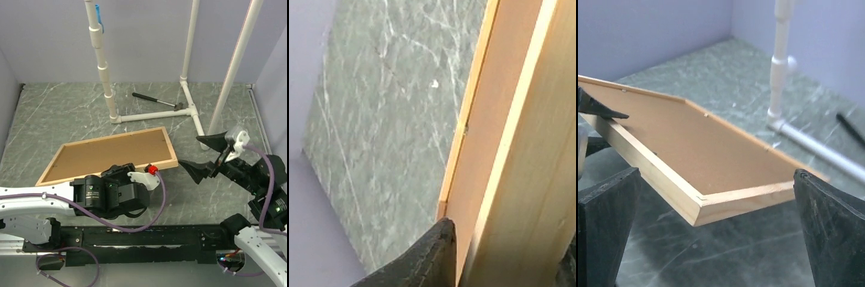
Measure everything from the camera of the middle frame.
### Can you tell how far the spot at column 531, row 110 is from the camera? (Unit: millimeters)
89 millimeters or so.

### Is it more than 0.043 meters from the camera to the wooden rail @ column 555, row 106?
yes

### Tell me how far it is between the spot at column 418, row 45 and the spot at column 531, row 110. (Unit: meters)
Estimated: 0.502 meters.

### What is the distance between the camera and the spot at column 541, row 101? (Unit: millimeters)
Depth: 88 millimeters.

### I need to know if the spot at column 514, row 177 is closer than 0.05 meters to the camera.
no

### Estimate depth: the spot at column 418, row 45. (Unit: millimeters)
Approximately 579 millimeters.

